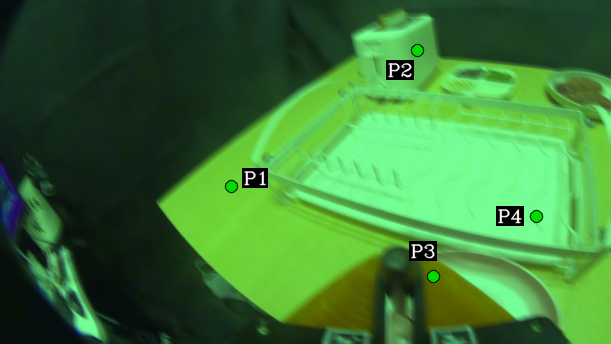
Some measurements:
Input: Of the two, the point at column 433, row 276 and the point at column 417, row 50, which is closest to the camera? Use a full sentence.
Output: Between the point at column 433, row 276 and the point at column 417, row 50, the one closer to the camera is the point at column 433, row 276.
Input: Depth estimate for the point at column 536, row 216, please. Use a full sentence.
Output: From where the picture was taken, the point at column 536, row 216 is about 227mm away.
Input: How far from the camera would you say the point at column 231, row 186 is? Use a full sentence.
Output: From the viewpoint of this photo, the point at column 231, row 186 is 498mm away.
